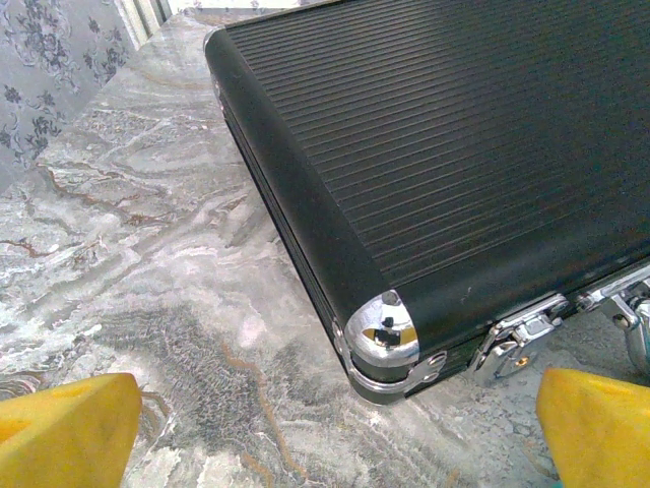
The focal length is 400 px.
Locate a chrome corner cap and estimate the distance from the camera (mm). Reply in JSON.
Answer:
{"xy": [385, 330], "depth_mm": 105}

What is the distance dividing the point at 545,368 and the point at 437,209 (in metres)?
0.085

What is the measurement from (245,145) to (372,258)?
9.9 cm

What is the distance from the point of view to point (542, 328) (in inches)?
4.65

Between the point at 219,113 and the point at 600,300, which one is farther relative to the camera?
the point at 219,113

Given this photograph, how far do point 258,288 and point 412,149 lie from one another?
0.095 meters

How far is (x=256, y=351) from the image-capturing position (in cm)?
16.8

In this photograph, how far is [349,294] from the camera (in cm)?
11.0

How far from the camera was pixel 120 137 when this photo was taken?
27.3cm

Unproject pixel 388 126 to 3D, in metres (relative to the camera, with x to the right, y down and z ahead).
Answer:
(0.022, -0.045, 0.151)

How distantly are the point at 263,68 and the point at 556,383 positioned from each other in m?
0.168

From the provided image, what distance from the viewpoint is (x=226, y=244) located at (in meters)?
0.206

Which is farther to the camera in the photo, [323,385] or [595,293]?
[323,385]

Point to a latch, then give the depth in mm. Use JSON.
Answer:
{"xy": [517, 336], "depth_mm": 118}

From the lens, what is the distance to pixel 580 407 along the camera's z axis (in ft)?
0.256

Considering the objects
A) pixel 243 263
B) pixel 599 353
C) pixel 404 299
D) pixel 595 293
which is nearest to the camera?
pixel 404 299

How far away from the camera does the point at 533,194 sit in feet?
0.415

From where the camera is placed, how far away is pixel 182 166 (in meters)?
0.248

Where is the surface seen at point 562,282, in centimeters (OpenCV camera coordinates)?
(6.8, 1.1, 11.6)
